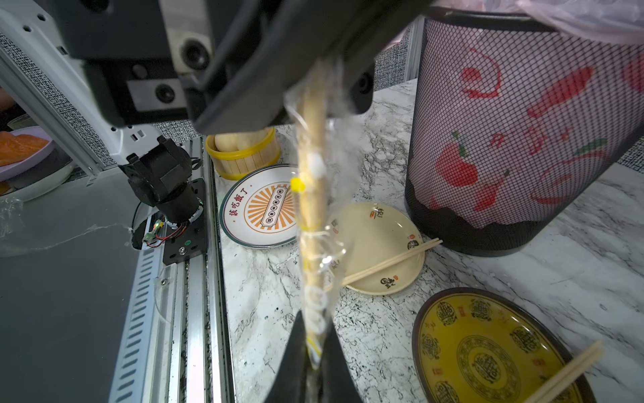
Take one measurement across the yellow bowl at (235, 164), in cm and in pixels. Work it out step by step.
True size ≈ 15.5 cm
Edge pixels: (211, 159), (280, 150)
Apparent size = √((280 − 211)² + (159 − 150)²) = 70 px
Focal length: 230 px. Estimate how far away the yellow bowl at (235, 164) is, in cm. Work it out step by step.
Depth = focal length × true size ÷ apparent size = 230 × 15.5 ÷ 70 = 50.9 cm
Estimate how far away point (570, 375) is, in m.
0.211
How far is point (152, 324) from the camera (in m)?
0.321
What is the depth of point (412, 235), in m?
0.349
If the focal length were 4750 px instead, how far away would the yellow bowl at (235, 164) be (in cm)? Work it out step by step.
Depth = focal length × true size ÷ apparent size = 4750 × 15.5 ÷ 70 = 1051.8 cm
